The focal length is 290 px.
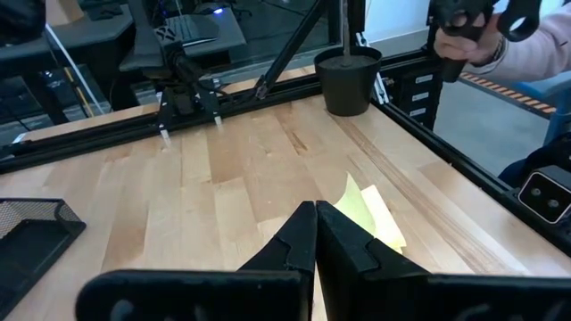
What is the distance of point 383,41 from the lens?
3.23m

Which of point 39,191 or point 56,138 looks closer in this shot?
point 39,191

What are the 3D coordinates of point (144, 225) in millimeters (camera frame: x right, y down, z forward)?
(-191, 82, 383)

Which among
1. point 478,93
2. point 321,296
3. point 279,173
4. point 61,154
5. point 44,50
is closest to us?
point 321,296

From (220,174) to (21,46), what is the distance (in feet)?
2.38

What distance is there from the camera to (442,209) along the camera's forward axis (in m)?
0.34

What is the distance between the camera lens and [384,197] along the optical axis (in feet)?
1.21

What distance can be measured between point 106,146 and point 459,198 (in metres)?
0.60

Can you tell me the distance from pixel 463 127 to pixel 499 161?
34.4 centimetres

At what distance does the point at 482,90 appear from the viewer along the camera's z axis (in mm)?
2113

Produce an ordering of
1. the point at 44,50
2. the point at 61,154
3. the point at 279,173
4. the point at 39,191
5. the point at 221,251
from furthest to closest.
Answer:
the point at 44,50, the point at 61,154, the point at 39,191, the point at 279,173, the point at 221,251

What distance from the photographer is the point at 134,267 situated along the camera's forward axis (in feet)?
1.09

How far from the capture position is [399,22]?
3.17 meters

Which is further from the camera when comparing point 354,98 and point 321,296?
point 354,98

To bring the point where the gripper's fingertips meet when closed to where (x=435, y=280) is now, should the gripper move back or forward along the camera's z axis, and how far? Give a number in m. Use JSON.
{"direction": "back", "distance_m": 0.075}

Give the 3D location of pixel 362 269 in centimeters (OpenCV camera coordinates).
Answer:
(1.5, 2.2, 5.8)

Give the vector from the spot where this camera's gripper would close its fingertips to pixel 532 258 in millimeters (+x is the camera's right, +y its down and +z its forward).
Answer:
(233, 75, 175)

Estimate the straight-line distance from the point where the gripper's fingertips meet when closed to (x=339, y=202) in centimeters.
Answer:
23.6

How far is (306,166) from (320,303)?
210mm

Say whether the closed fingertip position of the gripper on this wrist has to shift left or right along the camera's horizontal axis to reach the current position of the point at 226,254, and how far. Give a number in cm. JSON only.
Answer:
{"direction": "left", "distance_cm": 8.1}

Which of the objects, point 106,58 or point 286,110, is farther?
point 106,58

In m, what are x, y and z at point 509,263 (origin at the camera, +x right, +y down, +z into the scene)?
(0.219, 0.099, 0.283)

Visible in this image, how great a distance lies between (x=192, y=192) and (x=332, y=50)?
364mm

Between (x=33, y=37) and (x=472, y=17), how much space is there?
490 millimetres

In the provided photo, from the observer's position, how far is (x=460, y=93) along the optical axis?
83.19 inches

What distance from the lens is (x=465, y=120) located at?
1.82m

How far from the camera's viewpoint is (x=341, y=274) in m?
0.07
